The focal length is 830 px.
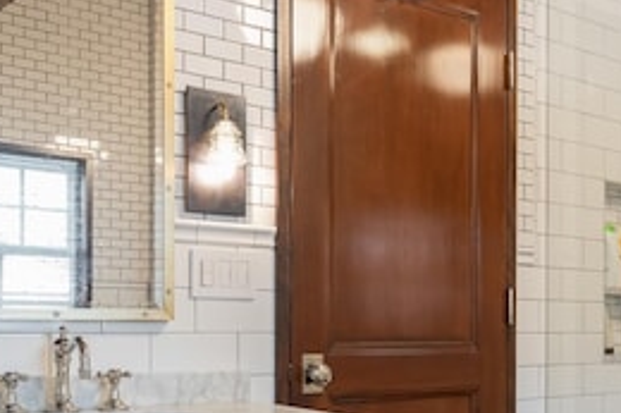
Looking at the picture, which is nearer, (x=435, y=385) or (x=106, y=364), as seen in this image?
(x=106, y=364)

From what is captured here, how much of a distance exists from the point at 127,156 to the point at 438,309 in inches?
37.6

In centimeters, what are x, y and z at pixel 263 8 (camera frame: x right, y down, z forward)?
(-10, -50, 223)

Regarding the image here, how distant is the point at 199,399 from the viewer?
2011mm

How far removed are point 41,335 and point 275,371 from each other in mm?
551

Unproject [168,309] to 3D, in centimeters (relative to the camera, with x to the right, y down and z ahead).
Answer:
(-32, 24, 200)

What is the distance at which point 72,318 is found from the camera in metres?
1.90

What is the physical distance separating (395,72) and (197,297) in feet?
2.84

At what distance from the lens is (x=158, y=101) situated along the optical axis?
2.05m

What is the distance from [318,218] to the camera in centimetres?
223

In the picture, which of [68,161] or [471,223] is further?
[471,223]

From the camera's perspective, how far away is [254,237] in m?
2.13

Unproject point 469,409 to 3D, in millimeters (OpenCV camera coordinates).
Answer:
(475, 611, 2416)

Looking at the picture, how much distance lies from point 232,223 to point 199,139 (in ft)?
0.69

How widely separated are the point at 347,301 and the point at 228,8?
2.62 ft

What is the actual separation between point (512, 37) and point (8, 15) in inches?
57.3

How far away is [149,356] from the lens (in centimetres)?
198

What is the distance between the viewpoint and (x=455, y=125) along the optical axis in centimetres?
249

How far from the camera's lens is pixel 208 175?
2083 mm

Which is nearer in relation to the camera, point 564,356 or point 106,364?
point 106,364

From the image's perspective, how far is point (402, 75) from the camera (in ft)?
7.96
